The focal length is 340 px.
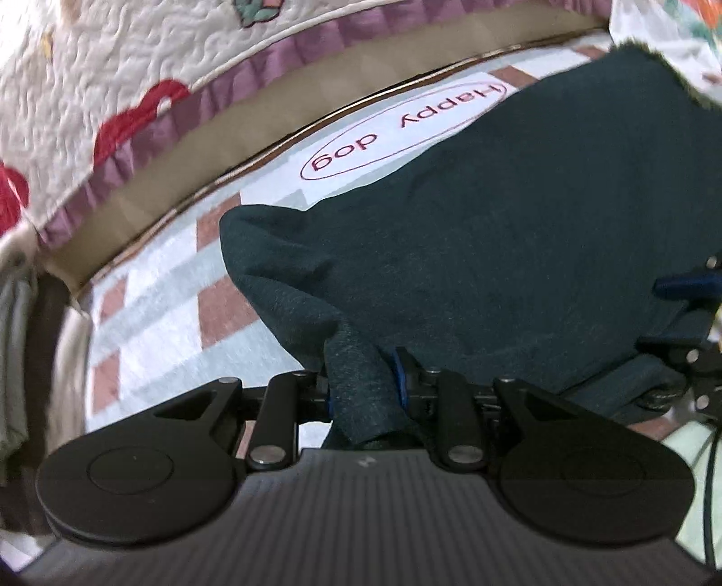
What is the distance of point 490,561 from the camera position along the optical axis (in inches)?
1.35

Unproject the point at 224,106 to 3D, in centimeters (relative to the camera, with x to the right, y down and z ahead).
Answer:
(-17.2, -22.0, 35.8)

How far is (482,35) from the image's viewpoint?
0.384 meters

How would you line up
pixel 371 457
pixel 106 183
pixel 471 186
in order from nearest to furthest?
1. pixel 371 457
2. pixel 471 186
3. pixel 106 183

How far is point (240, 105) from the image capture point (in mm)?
369

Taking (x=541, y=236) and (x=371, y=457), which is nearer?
(x=371, y=457)

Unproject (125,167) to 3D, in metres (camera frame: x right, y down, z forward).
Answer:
(-0.309, -0.150, 0.346)

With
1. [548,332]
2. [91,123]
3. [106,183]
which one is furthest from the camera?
[106,183]

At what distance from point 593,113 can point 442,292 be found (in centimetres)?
21.0

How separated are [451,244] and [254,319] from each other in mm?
166

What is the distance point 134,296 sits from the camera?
1.178 feet

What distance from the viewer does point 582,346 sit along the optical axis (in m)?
0.153

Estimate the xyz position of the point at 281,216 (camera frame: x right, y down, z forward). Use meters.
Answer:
(-0.060, -0.050, 0.244)

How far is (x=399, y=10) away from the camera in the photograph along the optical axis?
1.073 feet

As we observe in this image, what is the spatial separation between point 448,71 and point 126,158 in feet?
1.469

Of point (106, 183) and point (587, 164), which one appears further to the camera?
point (106, 183)

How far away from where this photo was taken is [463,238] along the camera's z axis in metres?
0.219

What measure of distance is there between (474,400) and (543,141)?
23.3 cm

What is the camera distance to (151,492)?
44 mm

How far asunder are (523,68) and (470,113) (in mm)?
152

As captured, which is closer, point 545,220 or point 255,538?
point 255,538

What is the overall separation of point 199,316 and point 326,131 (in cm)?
26.9

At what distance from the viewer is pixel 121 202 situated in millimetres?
390
